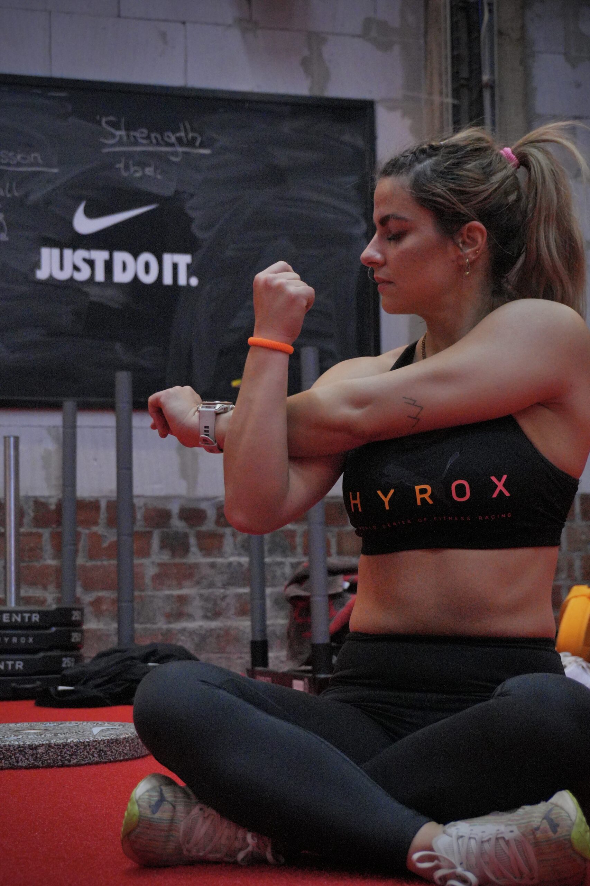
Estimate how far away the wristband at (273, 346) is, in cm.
197.0
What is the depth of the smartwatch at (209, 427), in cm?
208.0
